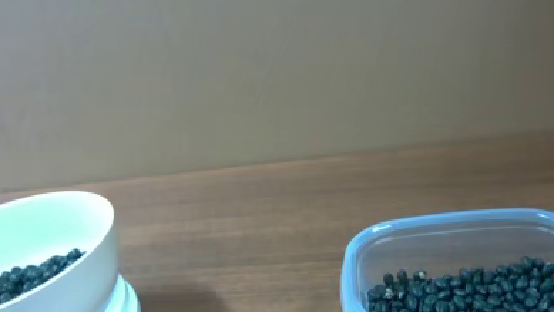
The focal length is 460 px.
(1) Quick one: depth of pixel (184,235) (inches)? Roughly is fine. Tell me briefly.
Solution: I'd estimate 20 in.
(2) Pixel (325,9) — depth (inches)? Roughly is fine. Tell me briefly.
Solution: It's roughly 22 in from the lens.
(3) What's the distance to pixel (0,52) from the camera position (inches)? Roughly is fine. Tell me briefly.
Solution: Roughly 25 in.
(4) How far does the camera sit from pixel (131,120) (inches)? Roughly is fine. Tell me briefly.
Solution: Maybe 25 in.
(5) Depth of pixel (530,50) from the viewer (inches)? Roughly is fine. Tell me briefly.
Solution: Approximately 21 in.
(6) Tell me the distance from the viewpoint to pixel (450,294). I need it in inches. Roughly is fine. Tell me briefly.
Solution: Around 12 in.
(7) Compute the depth of pixel (249,113) in camera coordinates. I need it in inches. Roughly is fine. Tell me briefly.
Solution: I'd say 24 in.
